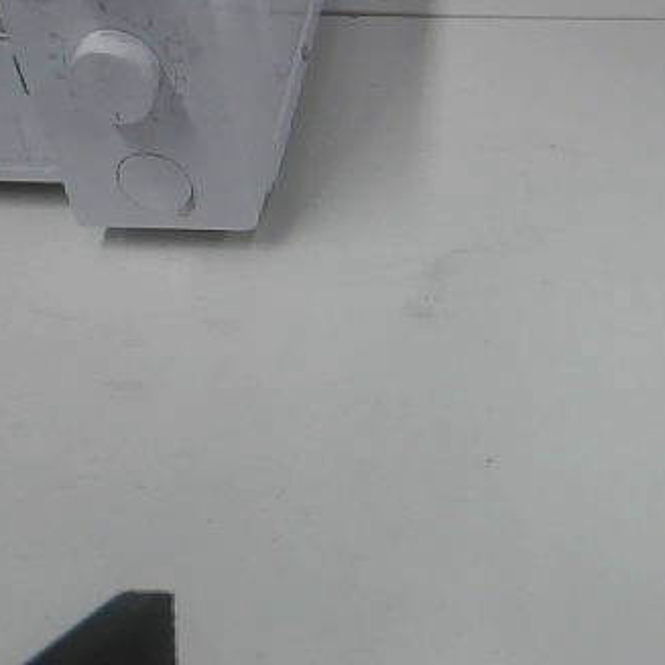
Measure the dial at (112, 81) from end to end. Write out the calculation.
True span ≈ 3.7 cm
Edge pixels: (97, 112), (135, 37)
Span in the image = sqrt((135 - 97)^2 + (112 - 37)^2) = 84 px
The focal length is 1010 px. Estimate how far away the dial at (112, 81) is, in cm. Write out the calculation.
Depth = focal length * true span / span in the image = 1010 * 3.7 / 84 = 44.5 cm
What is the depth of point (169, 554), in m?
0.414
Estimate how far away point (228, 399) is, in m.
0.468
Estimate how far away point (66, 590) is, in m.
0.403
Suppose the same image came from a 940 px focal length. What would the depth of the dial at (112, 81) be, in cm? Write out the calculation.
Depth = focal length * true span / span in the image = 940 * 3.7 / 84 = 41.4 cm
